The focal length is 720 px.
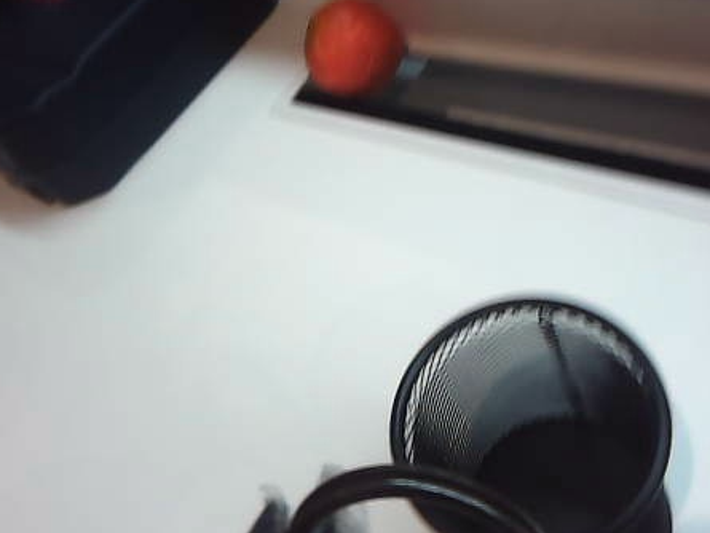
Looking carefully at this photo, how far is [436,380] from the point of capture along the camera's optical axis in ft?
0.897

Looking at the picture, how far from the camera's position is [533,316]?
0.264 metres

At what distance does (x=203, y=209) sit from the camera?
0.531 m

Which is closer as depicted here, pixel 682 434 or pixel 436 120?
pixel 682 434

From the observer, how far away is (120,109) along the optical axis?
553 millimetres

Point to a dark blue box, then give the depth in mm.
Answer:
(72,59), 526 mm

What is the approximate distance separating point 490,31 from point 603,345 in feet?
1.053

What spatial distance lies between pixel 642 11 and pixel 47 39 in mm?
432

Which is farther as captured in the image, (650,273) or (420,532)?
(650,273)

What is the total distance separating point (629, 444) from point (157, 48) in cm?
44.5

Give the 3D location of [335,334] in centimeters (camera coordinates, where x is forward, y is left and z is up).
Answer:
(41.9, 1.1, -3.9)

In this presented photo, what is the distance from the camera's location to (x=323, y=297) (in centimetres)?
43.9

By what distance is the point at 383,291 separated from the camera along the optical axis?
424mm

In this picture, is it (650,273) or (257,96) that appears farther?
(257,96)

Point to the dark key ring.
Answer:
(401, 477)

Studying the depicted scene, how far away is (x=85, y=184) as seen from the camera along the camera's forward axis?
1.837ft

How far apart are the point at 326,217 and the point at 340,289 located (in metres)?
0.061

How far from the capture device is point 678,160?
399 millimetres

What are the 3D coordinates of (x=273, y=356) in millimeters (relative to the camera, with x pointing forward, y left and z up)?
(427, 47, -52)
